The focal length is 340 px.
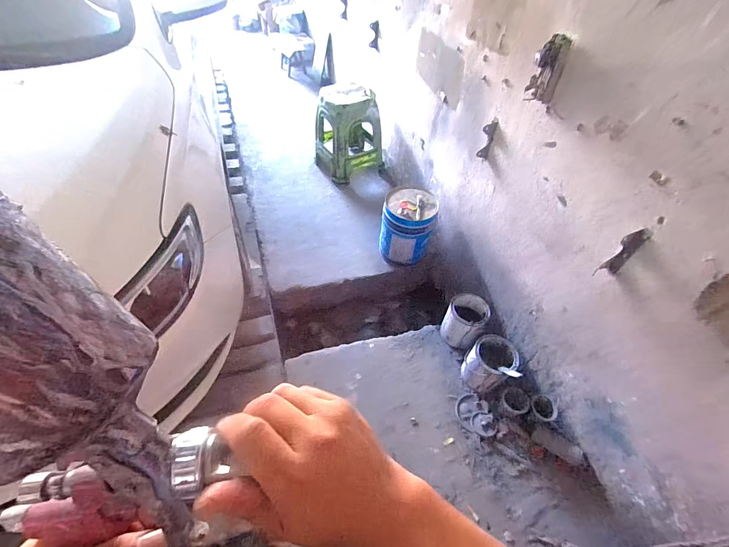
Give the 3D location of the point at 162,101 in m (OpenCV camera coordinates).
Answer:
(-0.649, -0.554, 1.105)

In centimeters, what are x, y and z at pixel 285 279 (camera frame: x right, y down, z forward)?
(-43.3, 3.4, 188.3)

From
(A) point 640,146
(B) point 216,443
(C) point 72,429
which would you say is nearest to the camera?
(C) point 72,429

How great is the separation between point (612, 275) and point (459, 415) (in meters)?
0.80

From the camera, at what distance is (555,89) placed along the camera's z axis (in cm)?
103.1

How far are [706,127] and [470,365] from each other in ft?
3.35

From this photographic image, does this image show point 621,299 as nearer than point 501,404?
Yes

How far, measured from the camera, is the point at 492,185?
1.44 meters

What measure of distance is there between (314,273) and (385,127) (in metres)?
1.29

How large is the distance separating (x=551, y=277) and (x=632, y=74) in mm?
655

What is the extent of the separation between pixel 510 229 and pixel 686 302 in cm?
65.1

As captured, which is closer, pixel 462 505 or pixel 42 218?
pixel 42 218

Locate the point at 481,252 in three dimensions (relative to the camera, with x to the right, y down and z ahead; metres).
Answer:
(0.561, -0.099, 1.652)

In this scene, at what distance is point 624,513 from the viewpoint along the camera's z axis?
3.850 feet

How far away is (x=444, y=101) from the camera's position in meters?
1.65

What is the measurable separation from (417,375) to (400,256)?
624mm

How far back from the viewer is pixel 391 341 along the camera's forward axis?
5.315 ft

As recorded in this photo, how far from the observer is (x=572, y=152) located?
1.03 meters

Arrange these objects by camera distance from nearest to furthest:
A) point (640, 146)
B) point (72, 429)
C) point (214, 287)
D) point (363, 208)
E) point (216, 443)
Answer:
point (72, 429), point (216, 443), point (640, 146), point (214, 287), point (363, 208)

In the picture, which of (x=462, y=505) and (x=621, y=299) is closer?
(x=621, y=299)

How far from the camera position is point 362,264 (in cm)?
195.6

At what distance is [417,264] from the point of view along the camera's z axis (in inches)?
76.58

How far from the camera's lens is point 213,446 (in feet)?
0.68
